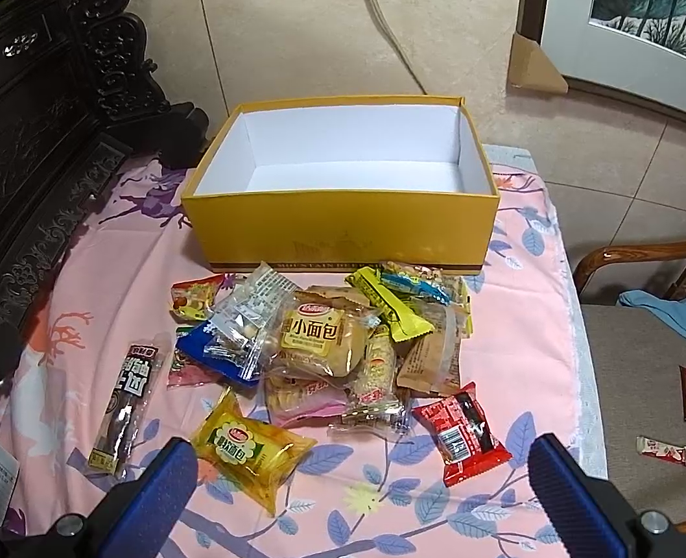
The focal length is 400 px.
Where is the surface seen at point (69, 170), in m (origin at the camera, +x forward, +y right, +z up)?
(0.516, -0.439, 0.188)

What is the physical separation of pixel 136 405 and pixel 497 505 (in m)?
0.362

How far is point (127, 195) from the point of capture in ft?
2.013

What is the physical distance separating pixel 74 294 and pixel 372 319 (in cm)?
43.1

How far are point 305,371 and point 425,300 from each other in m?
0.148

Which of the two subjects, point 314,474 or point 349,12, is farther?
point 349,12

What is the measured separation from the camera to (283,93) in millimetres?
618

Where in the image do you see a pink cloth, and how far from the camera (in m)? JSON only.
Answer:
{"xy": [251, 556], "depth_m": 0.272}

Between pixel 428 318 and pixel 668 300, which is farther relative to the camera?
pixel 668 300

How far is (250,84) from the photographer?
0.608m

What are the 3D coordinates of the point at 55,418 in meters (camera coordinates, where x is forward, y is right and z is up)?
(0.351, -0.336, -0.147)

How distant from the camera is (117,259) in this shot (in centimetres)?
52.0

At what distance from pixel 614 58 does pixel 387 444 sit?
618 mm

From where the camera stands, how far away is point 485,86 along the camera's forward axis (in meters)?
0.559

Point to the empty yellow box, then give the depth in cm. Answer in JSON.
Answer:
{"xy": [342, 225], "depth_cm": 40.0}

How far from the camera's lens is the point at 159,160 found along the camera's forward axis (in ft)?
2.193

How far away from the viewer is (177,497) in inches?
3.61

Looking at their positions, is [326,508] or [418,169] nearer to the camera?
[326,508]

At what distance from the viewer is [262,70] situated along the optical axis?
1.929ft
